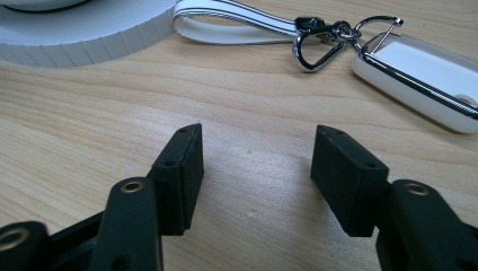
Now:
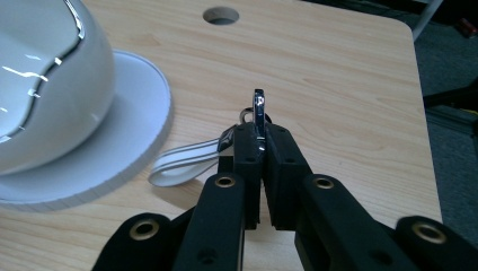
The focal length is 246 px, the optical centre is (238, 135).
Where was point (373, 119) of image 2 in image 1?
out of view
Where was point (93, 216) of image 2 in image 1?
[123, 71]
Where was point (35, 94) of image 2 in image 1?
out of view
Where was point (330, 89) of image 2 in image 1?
out of view
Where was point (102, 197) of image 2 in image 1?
[132, 53]
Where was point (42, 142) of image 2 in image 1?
out of view
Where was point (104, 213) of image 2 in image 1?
[136, 69]
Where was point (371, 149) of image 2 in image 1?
[462, 12]
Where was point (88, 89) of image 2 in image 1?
out of view
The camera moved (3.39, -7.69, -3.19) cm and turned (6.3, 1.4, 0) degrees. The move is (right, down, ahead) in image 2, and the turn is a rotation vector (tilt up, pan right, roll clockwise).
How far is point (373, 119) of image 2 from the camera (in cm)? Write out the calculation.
Match in image 1: out of view, so can't triangulate
Depth ≈ 23.1 cm
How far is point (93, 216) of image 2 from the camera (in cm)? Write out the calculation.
Match in image 1: (123, 71)
Lens distortion: small
Without the rotation = (123, 71) rotated by (-6.3, -1.4, 0) degrees = (118, 99)
Shift in y = 99 - 216 = -117 px
Pixels from centre = 99 - 135 = -36 px
Depth = (focal length · move down - pixels from centre · move ahead) / shift = (246 · (-7.69) - (-36) · (-3.19)) / (-117) = (-1891.74 - 114.84) / (-117) = -2006.58 / (-117) = 17.2 cm
